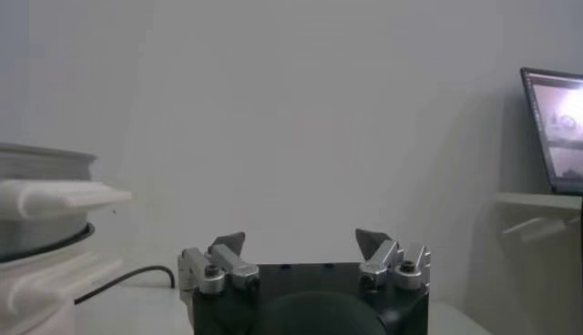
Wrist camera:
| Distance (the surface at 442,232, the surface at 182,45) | 23.2 inches |
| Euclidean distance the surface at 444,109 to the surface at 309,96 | 10.4 inches |
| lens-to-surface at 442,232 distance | 22.1 inches |
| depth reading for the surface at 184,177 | 20.5 inches |
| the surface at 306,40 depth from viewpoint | 21.9 inches |
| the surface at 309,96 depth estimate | 21.6 inches |
